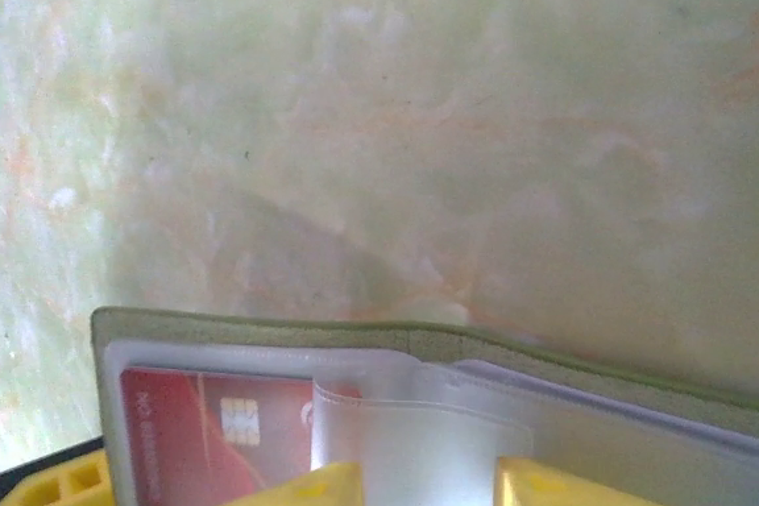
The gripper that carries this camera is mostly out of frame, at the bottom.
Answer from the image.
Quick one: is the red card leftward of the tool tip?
Yes.
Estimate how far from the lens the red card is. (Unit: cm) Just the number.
11.1
